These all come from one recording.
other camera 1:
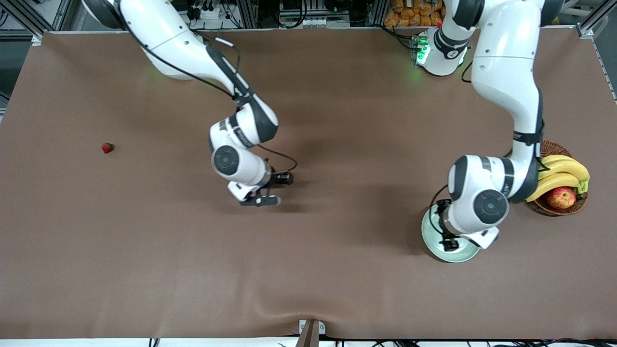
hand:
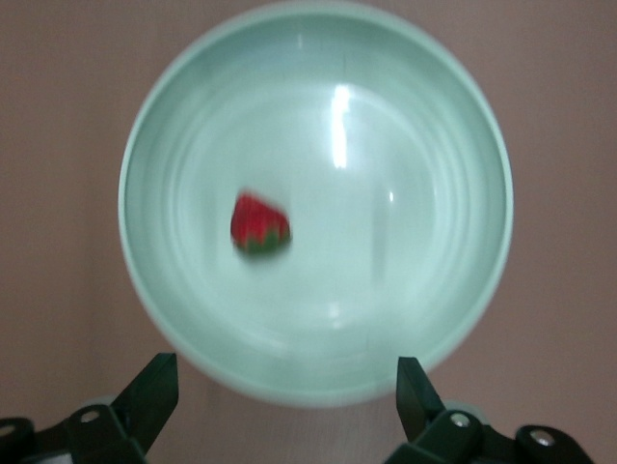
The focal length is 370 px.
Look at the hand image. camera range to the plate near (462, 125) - 7.5 in
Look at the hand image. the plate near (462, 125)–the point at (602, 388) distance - 6.7 in
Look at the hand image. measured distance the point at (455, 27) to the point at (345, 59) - 2.6 in
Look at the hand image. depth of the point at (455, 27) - 8.0 in
